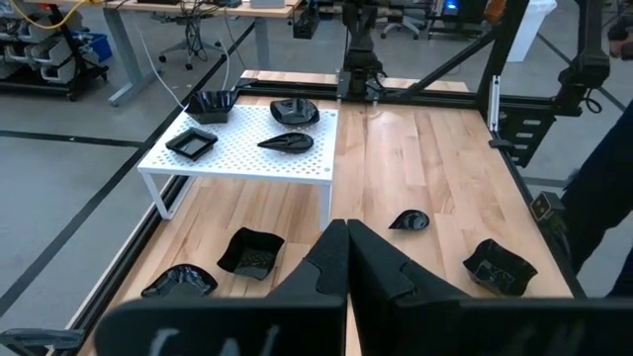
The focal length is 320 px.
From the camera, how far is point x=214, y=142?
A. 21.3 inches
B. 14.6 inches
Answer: A
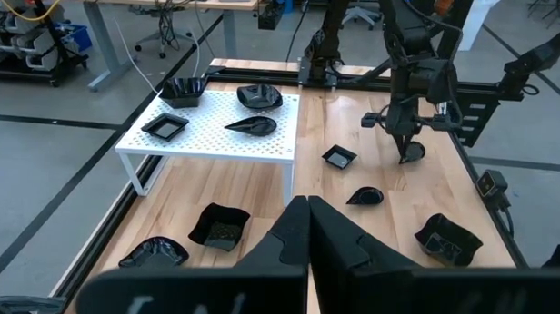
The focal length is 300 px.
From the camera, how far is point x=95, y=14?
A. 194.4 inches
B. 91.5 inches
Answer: B
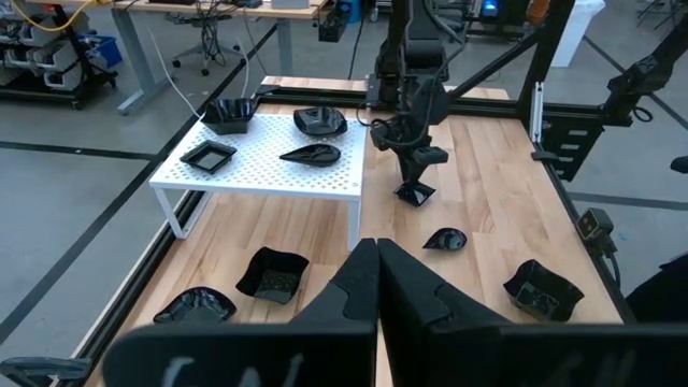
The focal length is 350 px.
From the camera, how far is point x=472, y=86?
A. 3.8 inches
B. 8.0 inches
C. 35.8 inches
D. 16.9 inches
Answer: C
